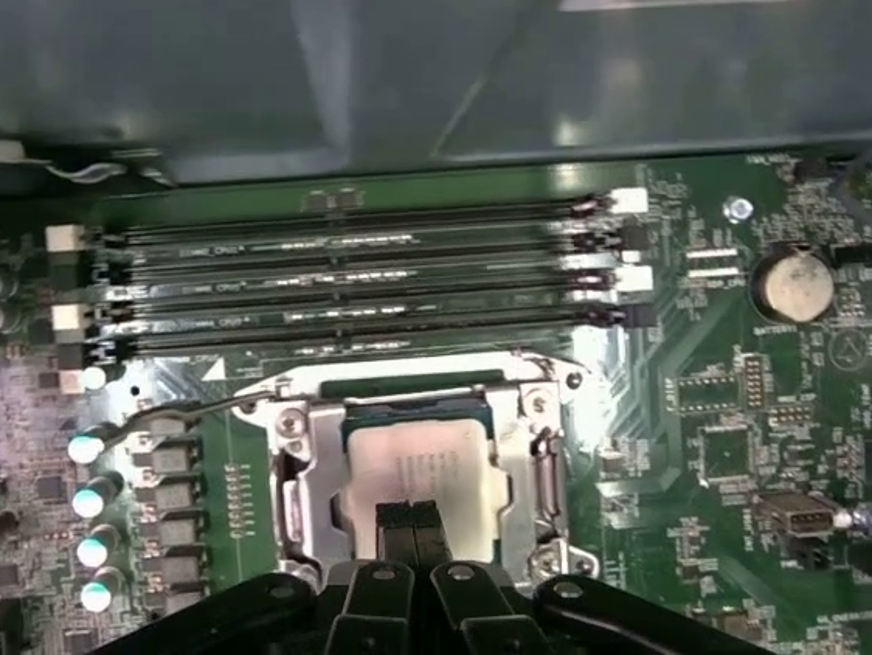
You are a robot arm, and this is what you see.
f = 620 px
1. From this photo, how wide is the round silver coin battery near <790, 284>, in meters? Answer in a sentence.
The width of the round silver coin battery near <790, 284> is 0.020 m.
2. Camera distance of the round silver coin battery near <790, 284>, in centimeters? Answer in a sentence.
The camera sees the round silver coin battery near <790, 284> at a depth of 17.5 cm.
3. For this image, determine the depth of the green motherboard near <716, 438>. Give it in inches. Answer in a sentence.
The green motherboard near <716, 438> has a depth from the camera of 7.1 in.
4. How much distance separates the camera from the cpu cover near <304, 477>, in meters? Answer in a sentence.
The cpu cover near <304, 477> appears at a camera distance of 0.168 m.
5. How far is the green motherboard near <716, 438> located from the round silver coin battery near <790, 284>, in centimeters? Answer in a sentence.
The distance of the green motherboard near <716, 438> from the round silver coin battery near <790, 284> is about 4.9 cm.
